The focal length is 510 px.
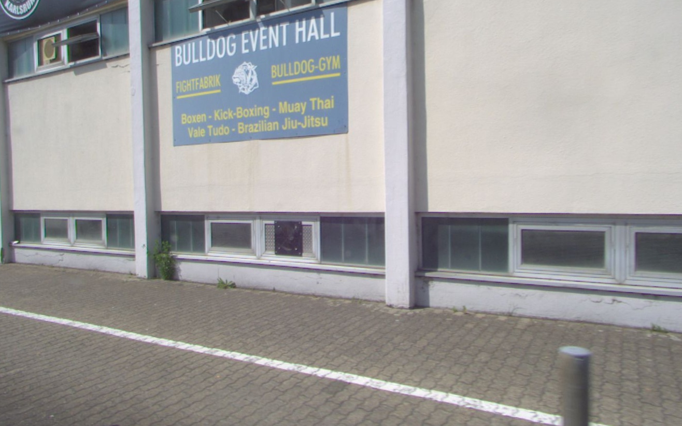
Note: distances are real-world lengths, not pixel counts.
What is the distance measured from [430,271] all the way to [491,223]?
832 millimetres

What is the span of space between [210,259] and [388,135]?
10.6 ft

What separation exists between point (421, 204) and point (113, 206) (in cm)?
538

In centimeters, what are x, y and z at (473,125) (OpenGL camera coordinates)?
(138, 88, -534)

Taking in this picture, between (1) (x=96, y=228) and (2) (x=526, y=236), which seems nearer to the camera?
(2) (x=526, y=236)

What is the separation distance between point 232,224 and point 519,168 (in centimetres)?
394

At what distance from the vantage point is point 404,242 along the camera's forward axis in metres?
5.61

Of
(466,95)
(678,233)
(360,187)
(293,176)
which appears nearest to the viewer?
(678,233)

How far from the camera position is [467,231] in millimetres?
5476

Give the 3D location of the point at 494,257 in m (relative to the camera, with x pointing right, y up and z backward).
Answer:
(1.59, -0.44, -5.31)

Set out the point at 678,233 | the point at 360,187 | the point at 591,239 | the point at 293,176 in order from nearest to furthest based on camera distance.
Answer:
the point at 678,233
the point at 591,239
the point at 360,187
the point at 293,176

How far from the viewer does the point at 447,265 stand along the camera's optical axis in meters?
5.58

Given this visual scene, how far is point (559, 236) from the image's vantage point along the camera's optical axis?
199 inches

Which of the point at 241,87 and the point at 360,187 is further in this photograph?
the point at 241,87

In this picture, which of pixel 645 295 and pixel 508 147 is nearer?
pixel 645 295

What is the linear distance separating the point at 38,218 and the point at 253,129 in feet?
18.5

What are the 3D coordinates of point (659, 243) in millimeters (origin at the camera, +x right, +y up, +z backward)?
(2895, -267, -4678)

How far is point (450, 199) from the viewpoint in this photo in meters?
5.50

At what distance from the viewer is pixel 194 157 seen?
737cm

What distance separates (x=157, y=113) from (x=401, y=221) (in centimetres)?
436

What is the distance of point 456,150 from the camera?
544 cm

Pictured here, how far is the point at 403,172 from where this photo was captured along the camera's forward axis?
5.59m

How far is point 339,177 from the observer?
6.18 m
